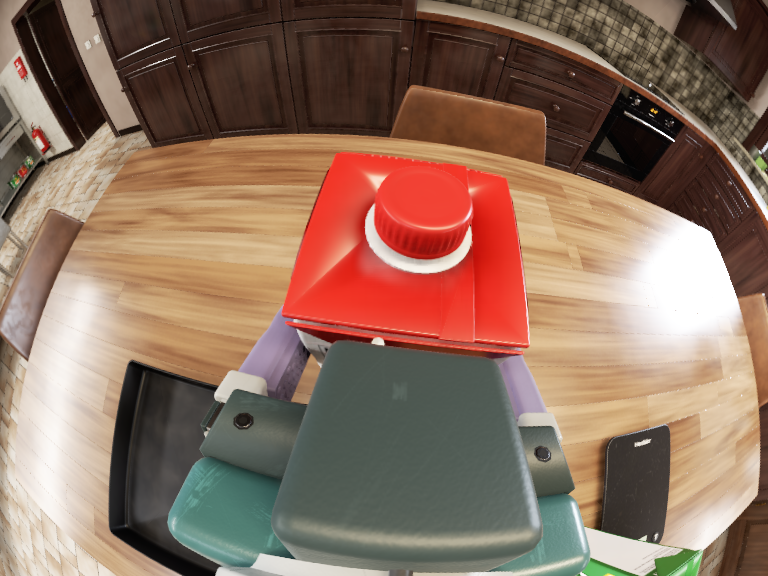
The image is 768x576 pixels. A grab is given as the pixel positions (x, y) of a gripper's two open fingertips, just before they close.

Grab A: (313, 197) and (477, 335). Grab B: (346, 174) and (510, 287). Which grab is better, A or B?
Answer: B

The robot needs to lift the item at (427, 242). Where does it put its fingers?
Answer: [[340, 206], [500, 244]]

